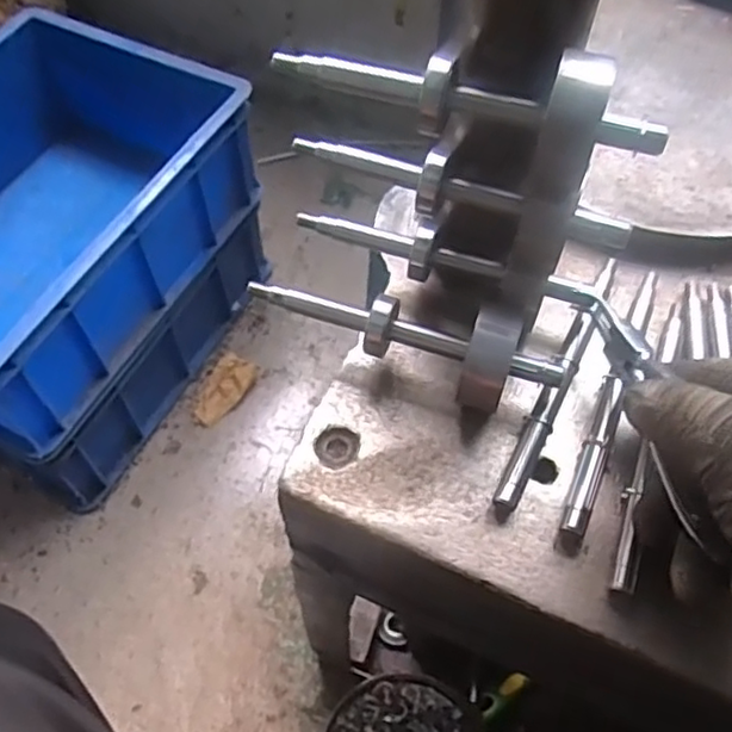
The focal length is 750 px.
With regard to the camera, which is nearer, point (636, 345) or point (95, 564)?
point (636, 345)

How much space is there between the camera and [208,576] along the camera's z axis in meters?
0.781

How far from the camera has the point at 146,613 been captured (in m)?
0.756

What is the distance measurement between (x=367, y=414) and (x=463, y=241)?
10.5 centimetres

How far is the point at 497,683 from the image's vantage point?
703 mm

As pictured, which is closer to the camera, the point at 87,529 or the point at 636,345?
the point at 636,345

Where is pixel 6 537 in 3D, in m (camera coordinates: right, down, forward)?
(-0.382, 0.182, 0.794)

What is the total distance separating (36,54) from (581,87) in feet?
2.431

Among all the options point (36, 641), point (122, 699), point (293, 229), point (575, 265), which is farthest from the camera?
point (293, 229)

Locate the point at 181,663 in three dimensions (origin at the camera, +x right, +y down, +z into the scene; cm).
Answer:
(-18.0, 29.1, 73.2)

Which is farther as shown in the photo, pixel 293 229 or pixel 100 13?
pixel 100 13

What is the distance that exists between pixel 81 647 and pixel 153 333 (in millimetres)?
317

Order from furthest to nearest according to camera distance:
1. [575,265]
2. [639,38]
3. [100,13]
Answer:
[100,13], [639,38], [575,265]

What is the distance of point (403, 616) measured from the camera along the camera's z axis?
0.739m

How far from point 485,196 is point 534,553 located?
16.8cm

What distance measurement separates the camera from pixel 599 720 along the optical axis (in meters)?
0.693

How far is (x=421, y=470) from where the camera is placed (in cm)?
36.9

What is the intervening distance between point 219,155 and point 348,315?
1.368ft

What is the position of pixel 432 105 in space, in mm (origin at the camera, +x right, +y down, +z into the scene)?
(27, -105, 300)

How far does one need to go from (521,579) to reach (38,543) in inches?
24.40

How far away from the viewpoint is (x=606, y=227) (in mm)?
341

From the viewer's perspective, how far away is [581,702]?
700 millimetres

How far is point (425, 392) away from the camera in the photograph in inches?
15.35
